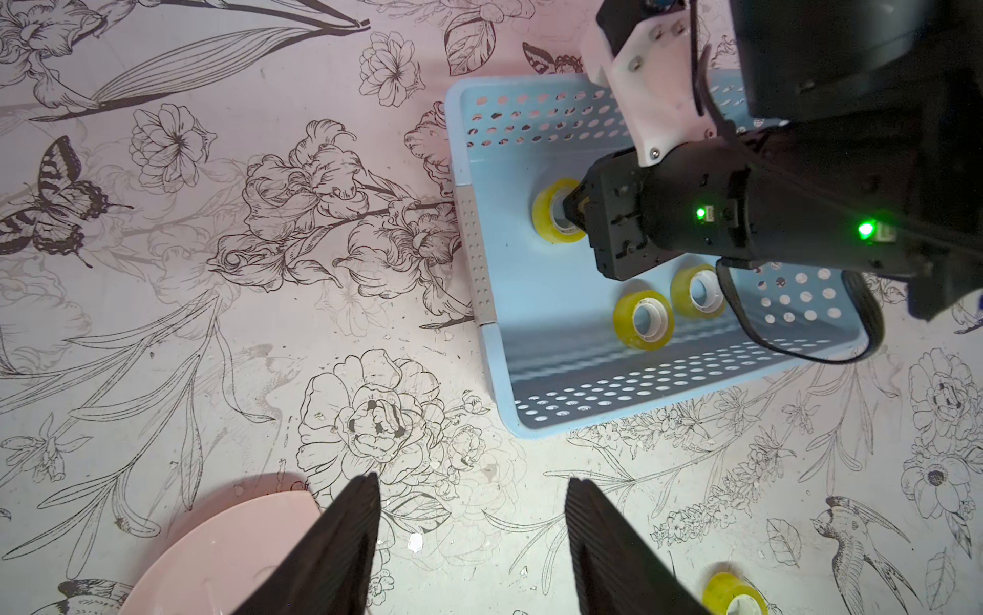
Query: Would the small glossy yellow tape roll at pixel 728,596 remain out ahead of the end effector after it moves 0.1 meters forward? Yes or no?
Result: No.
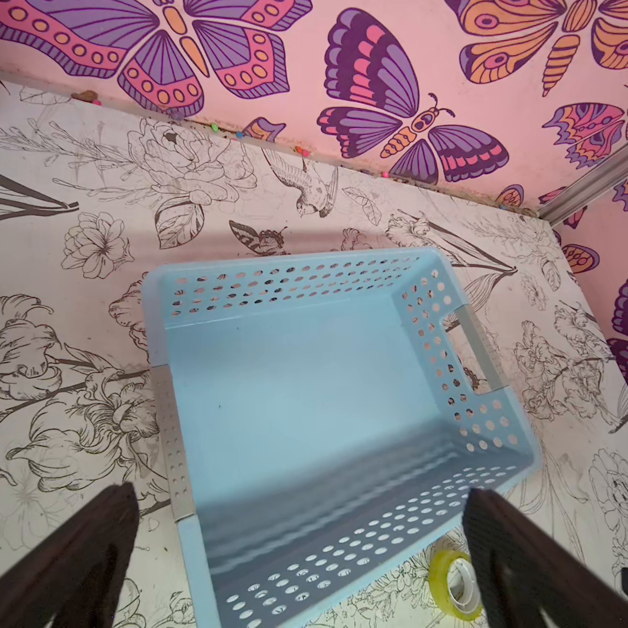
Query: Would the yellow tape roll remain out ahead of the end effector after it moves 0.2 meters forward? Yes or no?
Result: No.
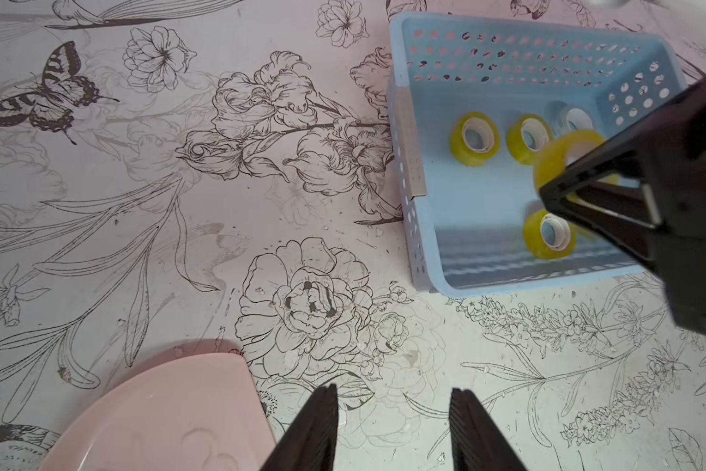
Query: Would the yellow tape roll at pixel 470,150 remain out ahead of the end effector after it moves 0.1 meters forward? Yes or no?
Result: Yes.
